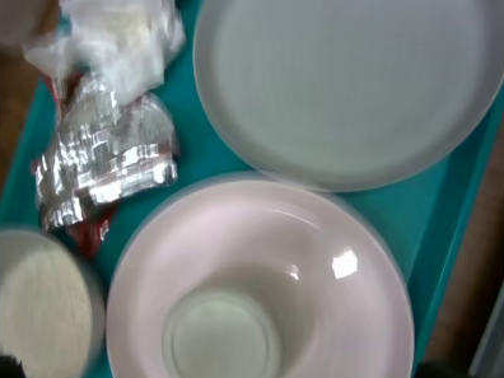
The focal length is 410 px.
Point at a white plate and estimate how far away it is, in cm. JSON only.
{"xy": [346, 84], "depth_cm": 26.4}
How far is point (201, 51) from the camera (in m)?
0.277
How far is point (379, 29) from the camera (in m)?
0.261
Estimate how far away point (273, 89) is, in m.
0.275
